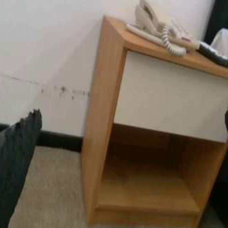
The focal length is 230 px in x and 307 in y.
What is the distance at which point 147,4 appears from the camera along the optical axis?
69.2cm

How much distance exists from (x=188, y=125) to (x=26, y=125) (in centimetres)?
58.2

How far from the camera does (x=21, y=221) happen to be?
0.654 meters

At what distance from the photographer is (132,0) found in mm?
811

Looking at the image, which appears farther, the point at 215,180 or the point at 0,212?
the point at 215,180

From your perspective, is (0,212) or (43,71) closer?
(0,212)

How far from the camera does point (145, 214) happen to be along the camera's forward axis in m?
0.741

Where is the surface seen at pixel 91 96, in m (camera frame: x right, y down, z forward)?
(-0.085, -0.051, 0.876)

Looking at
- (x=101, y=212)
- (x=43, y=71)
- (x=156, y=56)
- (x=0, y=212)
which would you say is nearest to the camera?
(x=0, y=212)

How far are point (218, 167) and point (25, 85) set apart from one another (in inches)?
27.83

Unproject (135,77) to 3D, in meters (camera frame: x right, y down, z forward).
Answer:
(0.053, -0.066, 0.552)

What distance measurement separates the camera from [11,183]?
9.3 cm

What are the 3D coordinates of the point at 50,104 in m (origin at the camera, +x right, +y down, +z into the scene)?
(-0.246, -0.026, 0.893)

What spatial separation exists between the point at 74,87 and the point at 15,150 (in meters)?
0.802

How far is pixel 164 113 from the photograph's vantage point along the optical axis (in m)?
0.605

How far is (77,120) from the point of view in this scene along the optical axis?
93.8 cm

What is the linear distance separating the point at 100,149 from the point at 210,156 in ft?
1.242

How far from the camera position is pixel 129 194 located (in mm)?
752

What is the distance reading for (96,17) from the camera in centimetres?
80.9

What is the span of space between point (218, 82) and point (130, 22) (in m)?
0.369

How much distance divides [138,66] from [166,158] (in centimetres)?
50.3

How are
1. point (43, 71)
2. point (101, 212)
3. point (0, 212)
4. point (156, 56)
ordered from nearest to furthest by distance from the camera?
point (0, 212) → point (156, 56) → point (101, 212) → point (43, 71)
